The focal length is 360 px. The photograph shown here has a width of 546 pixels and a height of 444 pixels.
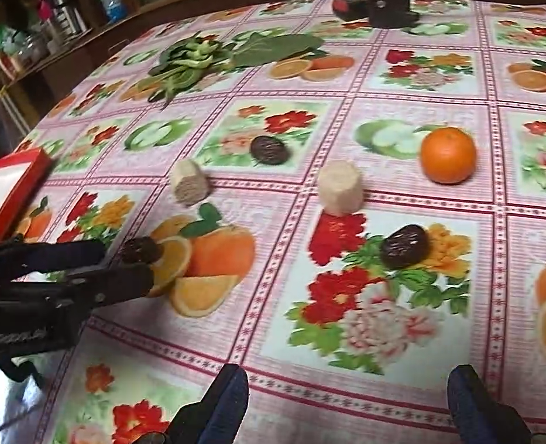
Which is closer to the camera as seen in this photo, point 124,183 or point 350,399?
point 350,399

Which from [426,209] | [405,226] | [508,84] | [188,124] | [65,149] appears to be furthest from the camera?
[65,149]

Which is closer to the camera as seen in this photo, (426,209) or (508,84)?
(426,209)

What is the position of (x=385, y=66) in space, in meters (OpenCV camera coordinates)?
(0.104, -0.159, 0.324)

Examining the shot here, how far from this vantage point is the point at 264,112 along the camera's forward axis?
312 mm

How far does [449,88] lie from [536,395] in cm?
25.9

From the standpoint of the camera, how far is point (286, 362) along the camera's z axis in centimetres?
16.2

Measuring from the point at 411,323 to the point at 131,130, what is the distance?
0.350m

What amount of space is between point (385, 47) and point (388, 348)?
339 millimetres

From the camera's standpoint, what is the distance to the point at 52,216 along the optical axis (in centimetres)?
32.1

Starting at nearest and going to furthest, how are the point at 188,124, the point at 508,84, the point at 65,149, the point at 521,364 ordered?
1. the point at 521,364
2. the point at 508,84
3. the point at 188,124
4. the point at 65,149

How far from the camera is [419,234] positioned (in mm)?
169

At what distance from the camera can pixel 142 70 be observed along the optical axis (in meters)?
0.523

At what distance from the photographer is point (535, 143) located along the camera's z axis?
200mm

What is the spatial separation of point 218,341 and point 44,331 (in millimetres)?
91

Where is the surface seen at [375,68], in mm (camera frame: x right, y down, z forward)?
(94, -155, 325)

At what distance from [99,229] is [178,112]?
154 mm

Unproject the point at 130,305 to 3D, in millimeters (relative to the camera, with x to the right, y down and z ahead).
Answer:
(-92, 49, 213)

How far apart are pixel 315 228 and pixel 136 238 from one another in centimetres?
11.9

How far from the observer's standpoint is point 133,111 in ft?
1.355

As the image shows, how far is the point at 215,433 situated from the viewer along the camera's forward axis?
0.083 meters

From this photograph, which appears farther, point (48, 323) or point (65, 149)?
point (65, 149)

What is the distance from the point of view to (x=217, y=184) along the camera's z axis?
26.2 centimetres
